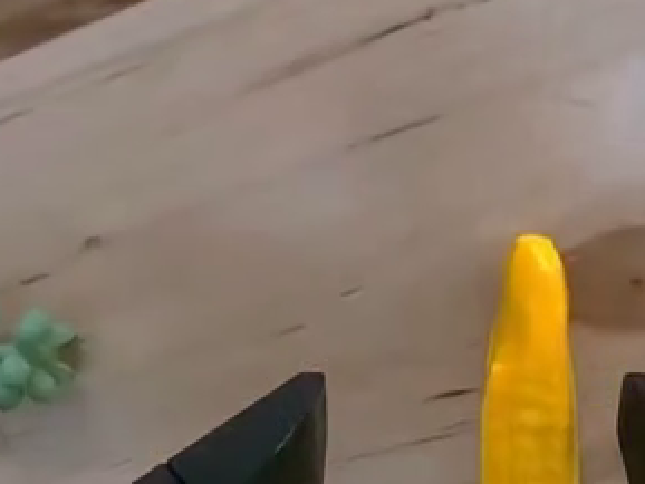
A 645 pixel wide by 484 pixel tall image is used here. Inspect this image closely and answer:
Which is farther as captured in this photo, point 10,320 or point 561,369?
point 10,320

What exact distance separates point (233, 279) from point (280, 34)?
1.52 inches

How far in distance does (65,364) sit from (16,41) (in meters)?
0.05

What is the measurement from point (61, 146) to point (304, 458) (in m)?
0.07

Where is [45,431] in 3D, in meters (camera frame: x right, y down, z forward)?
(-0.046, 0.032, 0.127)

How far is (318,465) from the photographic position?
0.10m

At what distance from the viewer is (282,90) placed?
114mm

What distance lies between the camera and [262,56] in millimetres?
114

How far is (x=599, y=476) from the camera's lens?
0.11m

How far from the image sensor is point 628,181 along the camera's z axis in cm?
10.7

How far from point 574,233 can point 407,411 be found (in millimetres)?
39

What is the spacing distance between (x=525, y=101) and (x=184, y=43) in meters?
0.05

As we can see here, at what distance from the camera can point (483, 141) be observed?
0.359ft

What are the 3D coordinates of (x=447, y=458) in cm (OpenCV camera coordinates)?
(2.1, 3.6, 11.6)

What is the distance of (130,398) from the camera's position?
0.12m

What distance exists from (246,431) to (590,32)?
7.5 centimetres

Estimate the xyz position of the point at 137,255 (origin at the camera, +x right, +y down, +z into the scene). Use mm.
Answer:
(-29, 2, 120)

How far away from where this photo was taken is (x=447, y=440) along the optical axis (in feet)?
0.38

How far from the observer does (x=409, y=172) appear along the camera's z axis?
0.11m
